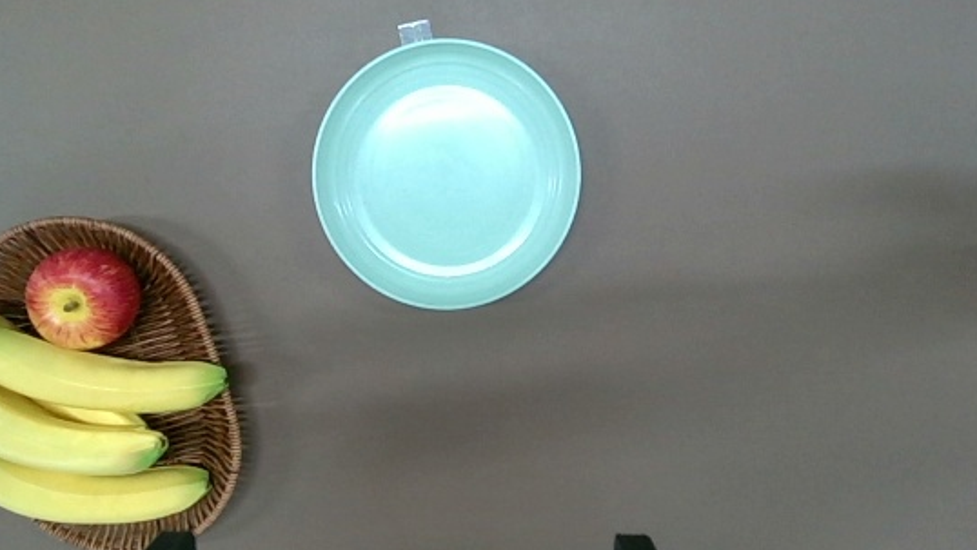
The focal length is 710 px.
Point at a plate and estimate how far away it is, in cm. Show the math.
Pixel: (444, 151)
Endpoints: (446, 39), (446, 309)
Span in the image = 309 − 39 = 270 px
Actual span ≈ 19.9 cm
Depth = focal length × actual span ÷ span in the image = 710 × 19.9 ÷ 270 = 52.3 cm
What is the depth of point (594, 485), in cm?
57.9
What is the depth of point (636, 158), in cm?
53.3
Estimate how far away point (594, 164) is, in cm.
53.5
